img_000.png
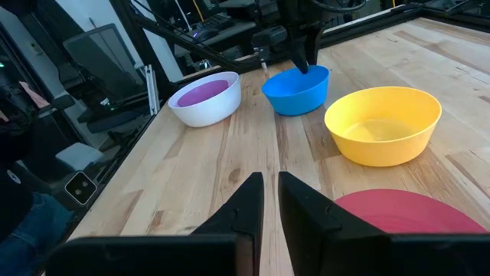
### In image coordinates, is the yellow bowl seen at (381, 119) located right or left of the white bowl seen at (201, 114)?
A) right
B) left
A

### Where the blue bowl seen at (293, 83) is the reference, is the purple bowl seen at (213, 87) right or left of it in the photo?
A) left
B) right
A

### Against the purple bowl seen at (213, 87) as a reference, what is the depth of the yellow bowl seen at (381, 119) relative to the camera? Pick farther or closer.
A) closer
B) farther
A

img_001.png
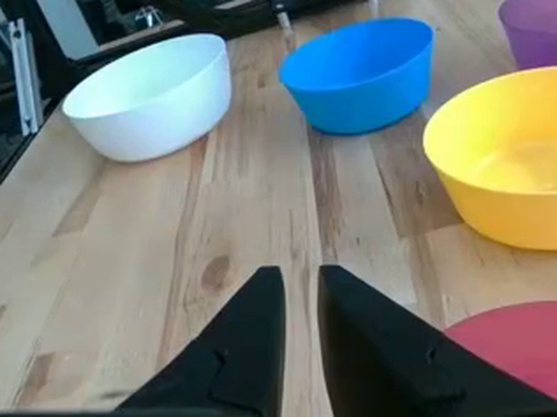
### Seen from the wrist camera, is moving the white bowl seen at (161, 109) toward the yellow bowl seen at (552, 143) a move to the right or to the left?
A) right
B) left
A

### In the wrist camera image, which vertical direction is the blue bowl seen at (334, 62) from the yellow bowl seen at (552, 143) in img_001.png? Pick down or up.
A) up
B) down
A

